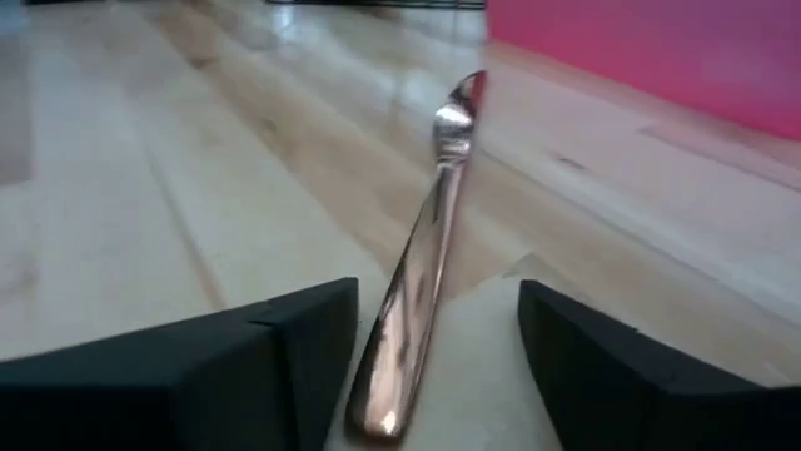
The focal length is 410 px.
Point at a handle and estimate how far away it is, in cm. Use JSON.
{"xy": [391, 367], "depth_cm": 7.6}
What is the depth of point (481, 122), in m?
0.159
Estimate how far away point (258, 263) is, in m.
0.098
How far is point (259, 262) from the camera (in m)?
0.098
